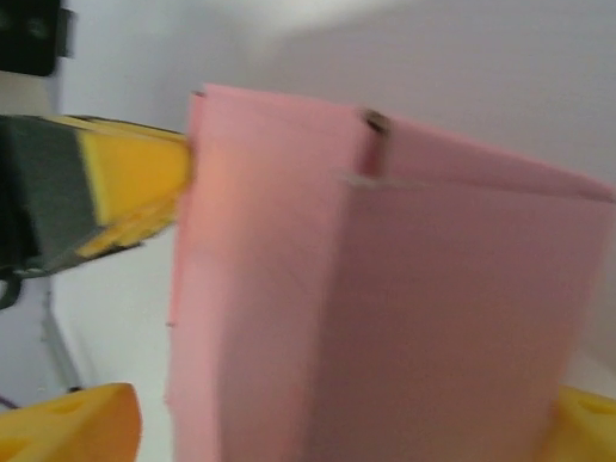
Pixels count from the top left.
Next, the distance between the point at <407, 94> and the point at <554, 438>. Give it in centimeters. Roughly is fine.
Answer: Straight line: 10 cm.
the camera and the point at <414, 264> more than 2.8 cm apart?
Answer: yes
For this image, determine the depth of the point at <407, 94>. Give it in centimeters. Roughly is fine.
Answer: It's about 14 cm away.
